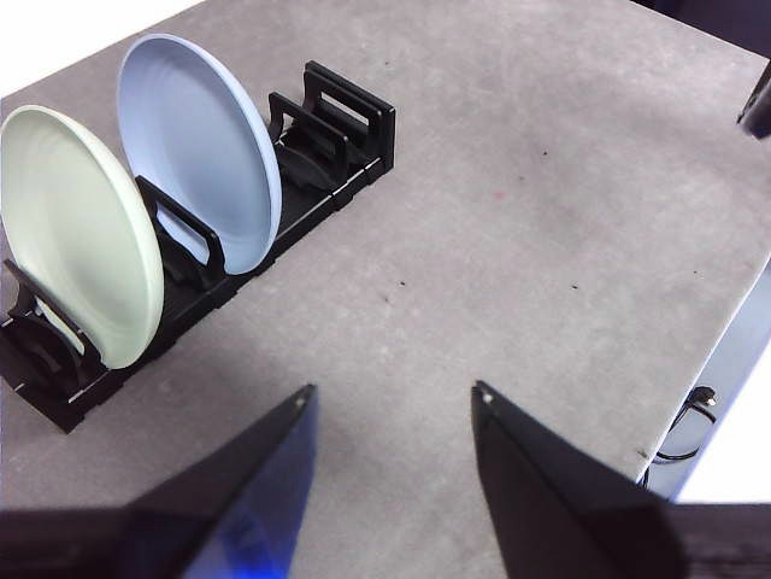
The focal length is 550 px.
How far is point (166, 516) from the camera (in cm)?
6.3
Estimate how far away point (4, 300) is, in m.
0.500
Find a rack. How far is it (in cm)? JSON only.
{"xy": [335, 145], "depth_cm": 53.8}
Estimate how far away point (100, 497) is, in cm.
40.6
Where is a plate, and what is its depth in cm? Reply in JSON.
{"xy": [194, 133], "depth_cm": 47.4}
